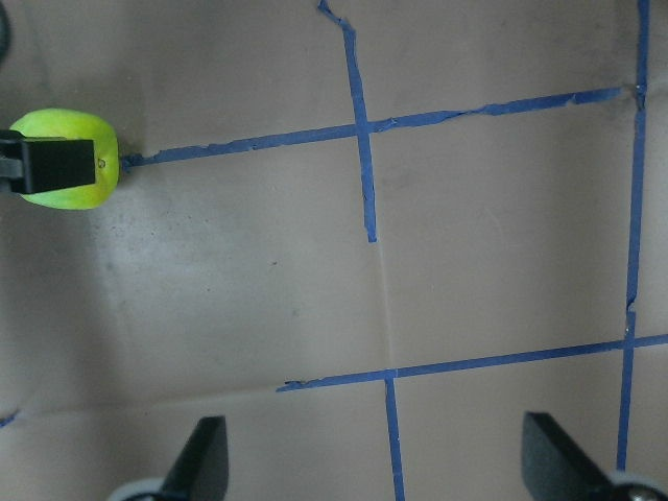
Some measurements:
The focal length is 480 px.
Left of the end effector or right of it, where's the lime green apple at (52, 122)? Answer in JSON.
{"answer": "left"}

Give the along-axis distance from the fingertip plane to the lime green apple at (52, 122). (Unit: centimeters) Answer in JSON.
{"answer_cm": 20.4}

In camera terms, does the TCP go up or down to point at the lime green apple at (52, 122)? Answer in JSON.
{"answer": "up"}

